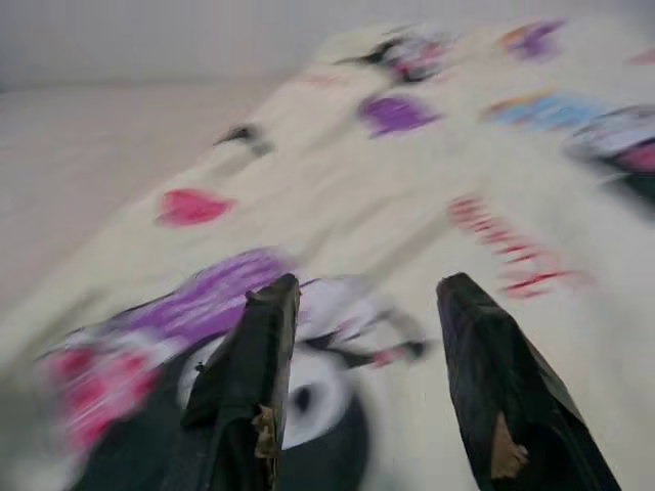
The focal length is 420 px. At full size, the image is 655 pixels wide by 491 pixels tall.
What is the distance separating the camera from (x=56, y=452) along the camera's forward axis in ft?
0.803

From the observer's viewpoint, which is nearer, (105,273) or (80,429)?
(80,429)

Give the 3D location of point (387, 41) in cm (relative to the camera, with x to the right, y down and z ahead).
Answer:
(12.2, -39.6, 81.7)

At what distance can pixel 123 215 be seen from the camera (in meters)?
0.414

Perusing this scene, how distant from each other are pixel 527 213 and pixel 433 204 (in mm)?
78

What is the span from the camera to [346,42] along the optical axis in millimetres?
859

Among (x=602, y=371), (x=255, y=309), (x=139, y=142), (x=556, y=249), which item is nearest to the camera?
(x=255, y=309)

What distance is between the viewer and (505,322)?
0.079 meters

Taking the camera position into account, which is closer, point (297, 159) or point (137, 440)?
point (137, 440)

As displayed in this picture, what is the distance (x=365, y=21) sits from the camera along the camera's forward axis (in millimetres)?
866

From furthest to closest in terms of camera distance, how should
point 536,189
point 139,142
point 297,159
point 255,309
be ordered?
point 139,142 > point 297,159 > point 536,189 > point 255,309

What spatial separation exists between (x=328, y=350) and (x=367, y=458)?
0.223ft

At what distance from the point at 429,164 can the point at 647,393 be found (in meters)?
0.280

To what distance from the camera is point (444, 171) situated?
1.376 ft

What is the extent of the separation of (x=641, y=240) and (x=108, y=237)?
1.451ft

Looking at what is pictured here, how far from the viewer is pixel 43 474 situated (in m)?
0.239

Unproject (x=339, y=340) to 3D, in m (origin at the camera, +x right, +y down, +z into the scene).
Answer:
(0.008, 0.062, 0.263)

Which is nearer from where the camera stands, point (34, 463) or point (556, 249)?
point (34, 463)

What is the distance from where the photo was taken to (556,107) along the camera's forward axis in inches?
19.84

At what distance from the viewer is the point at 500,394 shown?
0.069m

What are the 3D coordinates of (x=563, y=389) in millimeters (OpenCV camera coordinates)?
(40, 25, 70)

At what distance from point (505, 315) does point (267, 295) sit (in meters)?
0.049

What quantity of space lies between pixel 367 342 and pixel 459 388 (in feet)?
0.565
